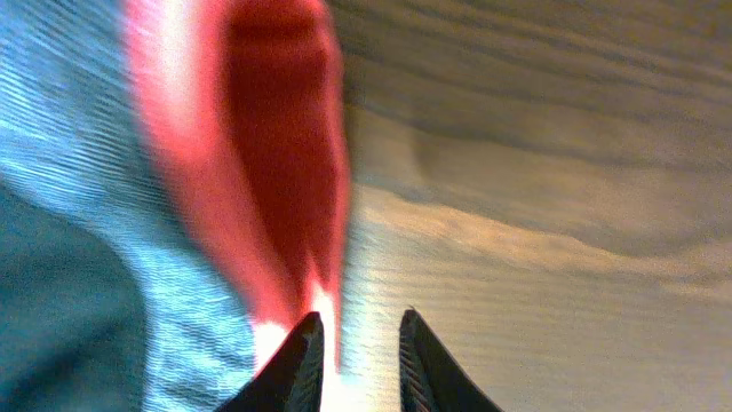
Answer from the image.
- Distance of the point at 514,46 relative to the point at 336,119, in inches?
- Looks like 2.5 inches.
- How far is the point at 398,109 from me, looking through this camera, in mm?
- About 126 millimetres.
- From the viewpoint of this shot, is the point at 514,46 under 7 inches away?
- yes
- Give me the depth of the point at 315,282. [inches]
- 5.6 inches or so.
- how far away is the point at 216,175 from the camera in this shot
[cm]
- Depth: 12.8 centimetres.
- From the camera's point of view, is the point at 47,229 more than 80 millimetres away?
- yes
